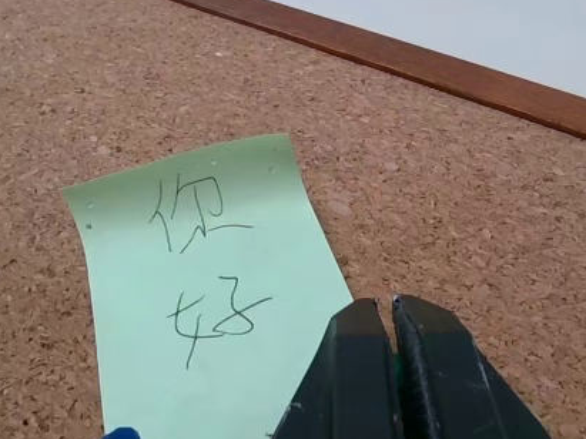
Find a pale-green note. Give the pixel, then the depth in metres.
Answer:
(214, 308), 0.113 metres

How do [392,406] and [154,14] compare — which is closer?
[392,406]

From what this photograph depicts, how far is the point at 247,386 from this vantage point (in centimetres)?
10.0

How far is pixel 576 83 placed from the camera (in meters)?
0.18

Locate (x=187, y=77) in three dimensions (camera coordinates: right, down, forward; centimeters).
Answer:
(-3.3, -4.4, 18.2)

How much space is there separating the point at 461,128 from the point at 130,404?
0.368ft

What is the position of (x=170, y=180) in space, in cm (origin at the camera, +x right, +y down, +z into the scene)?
(-3.0, -0.9, 14.0)

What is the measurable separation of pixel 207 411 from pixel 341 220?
0.06 metres

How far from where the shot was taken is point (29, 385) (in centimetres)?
10.3

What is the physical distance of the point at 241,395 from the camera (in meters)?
0.10

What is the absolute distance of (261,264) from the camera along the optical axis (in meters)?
0.12

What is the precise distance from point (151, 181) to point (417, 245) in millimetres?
66

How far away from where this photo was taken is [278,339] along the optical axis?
4.22 inches

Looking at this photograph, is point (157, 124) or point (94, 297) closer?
point (94, 297)

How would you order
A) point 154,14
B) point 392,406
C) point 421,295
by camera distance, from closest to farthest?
point 392,406, point 421,295, point 154,14

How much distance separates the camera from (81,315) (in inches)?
4.49

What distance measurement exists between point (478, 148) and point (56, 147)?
0.373 feet

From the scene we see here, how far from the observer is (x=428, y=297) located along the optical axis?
0.11 meters
